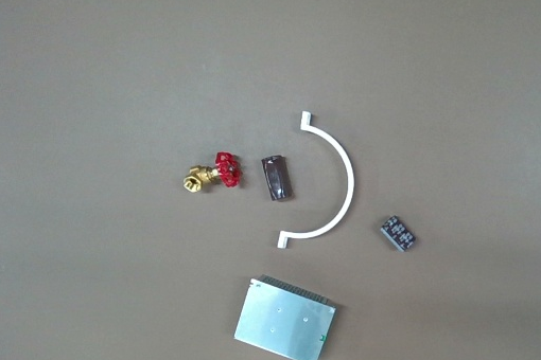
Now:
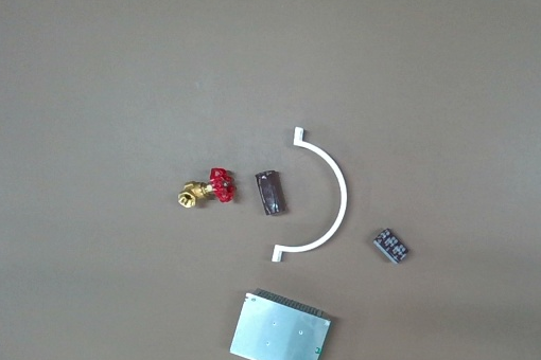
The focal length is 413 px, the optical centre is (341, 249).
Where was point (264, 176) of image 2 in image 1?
[270, 161]
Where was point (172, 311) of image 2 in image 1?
[176, 297]
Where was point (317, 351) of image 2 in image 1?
[322, 338]
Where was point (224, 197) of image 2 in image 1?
[230, 182]
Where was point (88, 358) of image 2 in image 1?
[93, 342]
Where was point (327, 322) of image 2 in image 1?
[332, 309]
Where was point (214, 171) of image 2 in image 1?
[220, 155]
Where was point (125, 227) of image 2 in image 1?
[130, 211]
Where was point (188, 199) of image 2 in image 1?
[193, 184]
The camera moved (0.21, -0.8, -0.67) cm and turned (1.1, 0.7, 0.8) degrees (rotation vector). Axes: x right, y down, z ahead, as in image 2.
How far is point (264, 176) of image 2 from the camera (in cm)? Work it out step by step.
In image 1: (270, 161)
Lens distortion: small
Corrected for the turn = (270, 161) rotated by (-1.1, -0.7, -0.8) degrees = (264, 170)
Shift in y = 170 - 176 = -6 px, too small to triangulate
Estimated depth ~ 59.5 cm
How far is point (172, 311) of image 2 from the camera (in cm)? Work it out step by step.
In image 1: (176, 297)
Lens distortion: small
Corrected for the turn = (176, 297) rotated by (-1.1, -0.7, -0.8) degrees = (170, 308)
Shift in y = 308 - 311 = -3 px, too small to triangulate
Estimated depth ~ 65.7 cm
